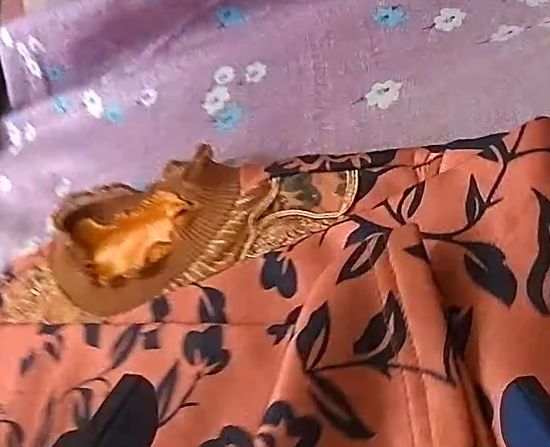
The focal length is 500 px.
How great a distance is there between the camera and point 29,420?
246 millimetres

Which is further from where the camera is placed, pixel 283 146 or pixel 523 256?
pixel 283 146

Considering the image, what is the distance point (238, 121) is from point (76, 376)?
7.73 inches

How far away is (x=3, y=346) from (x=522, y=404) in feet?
1.051

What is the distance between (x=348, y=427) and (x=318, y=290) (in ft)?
0.180

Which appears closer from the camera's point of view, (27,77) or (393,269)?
(393,269)

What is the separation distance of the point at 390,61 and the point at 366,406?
22.1 cm

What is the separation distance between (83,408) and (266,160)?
0.177 meters

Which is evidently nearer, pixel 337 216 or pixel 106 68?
pixel 337 216

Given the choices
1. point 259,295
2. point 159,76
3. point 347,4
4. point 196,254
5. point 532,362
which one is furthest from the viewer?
point 159,76

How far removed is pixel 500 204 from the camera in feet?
0.565

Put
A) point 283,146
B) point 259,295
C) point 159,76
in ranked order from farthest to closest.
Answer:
point 159,76 → point 283,146 → point 259,295

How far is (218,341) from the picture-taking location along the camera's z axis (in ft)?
0.701

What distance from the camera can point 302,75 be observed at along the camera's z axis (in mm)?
331

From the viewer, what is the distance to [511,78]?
242 mm

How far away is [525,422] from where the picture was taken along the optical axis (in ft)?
0.290

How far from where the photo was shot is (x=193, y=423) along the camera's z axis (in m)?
0.195

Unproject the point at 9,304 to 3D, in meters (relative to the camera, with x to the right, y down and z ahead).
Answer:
(-0.211, 0.062, 0.347)

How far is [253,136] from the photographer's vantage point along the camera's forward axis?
1.048 ft

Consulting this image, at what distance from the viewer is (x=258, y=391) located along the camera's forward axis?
0.190 metres

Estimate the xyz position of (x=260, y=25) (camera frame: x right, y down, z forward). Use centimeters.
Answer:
(-1.4, -15.9, 37.7)

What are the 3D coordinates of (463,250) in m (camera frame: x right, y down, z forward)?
(0.071, 0.010, 0.176)

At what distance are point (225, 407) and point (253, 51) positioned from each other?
0.898 feet
